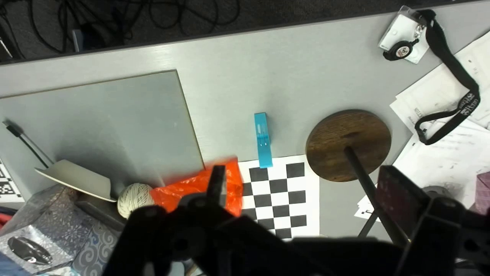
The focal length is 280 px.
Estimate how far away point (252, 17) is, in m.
1.176
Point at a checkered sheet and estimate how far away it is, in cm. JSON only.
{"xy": [281, 199], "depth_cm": 65.6}
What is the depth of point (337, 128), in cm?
53.7
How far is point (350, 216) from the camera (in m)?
0.683
